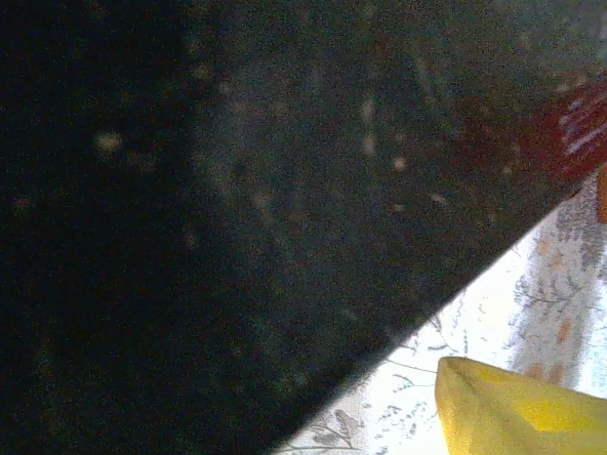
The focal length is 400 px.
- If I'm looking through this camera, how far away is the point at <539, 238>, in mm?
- Roughly 245 mm from the viewpoint.
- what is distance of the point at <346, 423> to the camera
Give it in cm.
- About 16.1 cm.
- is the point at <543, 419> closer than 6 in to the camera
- Yes
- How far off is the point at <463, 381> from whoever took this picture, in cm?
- I'd say 7.6 cm.
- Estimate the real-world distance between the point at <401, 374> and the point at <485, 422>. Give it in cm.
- My estimate is 11.7 cm.
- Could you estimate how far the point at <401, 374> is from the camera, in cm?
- Roughly 17.9 cm from the viewpoint.
